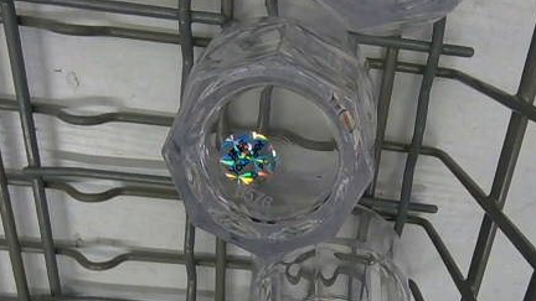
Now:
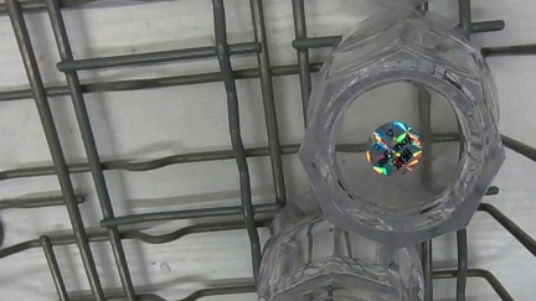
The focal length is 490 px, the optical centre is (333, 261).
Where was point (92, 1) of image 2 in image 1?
out of view
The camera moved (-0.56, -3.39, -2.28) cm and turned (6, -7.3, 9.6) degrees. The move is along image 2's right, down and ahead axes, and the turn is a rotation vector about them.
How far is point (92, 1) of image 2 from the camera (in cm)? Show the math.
Same point in image 1: out of view, so can't triangulate
Depth by eye: about 16.9 cm
